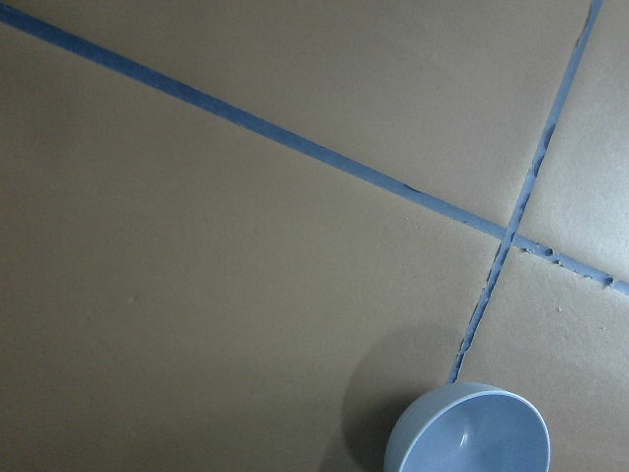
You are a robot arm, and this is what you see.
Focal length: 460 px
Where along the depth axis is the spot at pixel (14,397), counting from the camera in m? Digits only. 0.284
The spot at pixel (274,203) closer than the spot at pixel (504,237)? yes
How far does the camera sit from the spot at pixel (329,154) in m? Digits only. 0.323
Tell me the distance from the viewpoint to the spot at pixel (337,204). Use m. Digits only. 0.331
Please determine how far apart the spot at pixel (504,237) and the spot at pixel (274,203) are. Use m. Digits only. 0.195
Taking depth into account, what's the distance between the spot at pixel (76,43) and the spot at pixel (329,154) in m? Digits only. 0.168
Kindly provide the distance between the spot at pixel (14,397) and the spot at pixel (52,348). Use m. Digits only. 0.038
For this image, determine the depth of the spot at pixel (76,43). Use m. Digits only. 0.268
